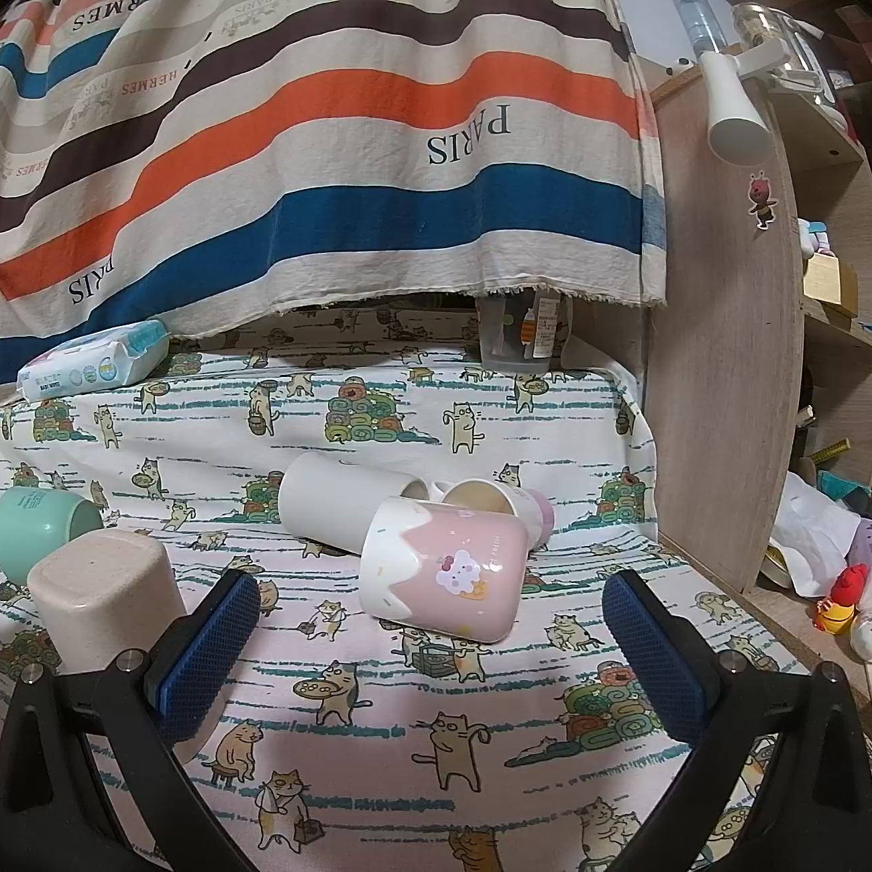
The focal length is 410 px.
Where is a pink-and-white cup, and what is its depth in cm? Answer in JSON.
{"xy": [438, 567], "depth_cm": 22.3}
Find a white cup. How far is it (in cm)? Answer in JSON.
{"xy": [330, 501], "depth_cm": 32.8}
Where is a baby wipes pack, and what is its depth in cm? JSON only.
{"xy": [110, 358], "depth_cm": 33.6}
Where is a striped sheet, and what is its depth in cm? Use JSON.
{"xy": [203, 165], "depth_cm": 31.9}
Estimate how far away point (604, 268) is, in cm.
32.7
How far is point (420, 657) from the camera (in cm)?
23.3
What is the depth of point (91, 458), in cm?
35.8
